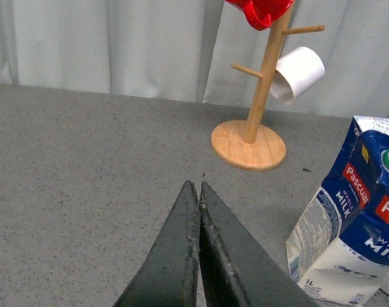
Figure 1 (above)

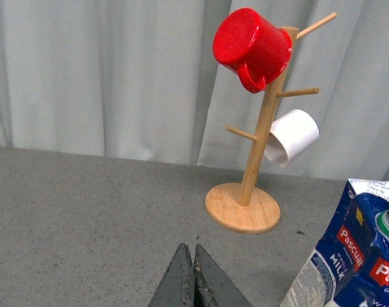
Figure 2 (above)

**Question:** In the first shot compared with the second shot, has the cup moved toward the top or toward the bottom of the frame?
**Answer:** toward the top

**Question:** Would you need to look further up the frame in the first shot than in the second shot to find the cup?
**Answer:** yes

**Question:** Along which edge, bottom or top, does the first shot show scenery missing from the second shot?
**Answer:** bottom

